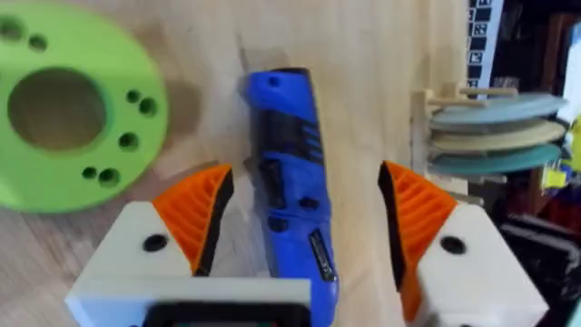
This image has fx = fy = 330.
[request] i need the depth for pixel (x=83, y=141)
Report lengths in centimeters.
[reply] around 16.0 centimeters
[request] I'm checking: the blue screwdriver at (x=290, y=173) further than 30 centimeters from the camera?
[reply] no
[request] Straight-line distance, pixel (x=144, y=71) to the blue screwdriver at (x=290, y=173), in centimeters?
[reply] around 10.0 centimeters
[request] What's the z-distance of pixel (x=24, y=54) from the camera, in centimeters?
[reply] around 12.9 centimeters
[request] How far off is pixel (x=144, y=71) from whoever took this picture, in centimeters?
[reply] around 15.9 centimeters
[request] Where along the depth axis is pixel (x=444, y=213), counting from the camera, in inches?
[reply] around 6.5 inches
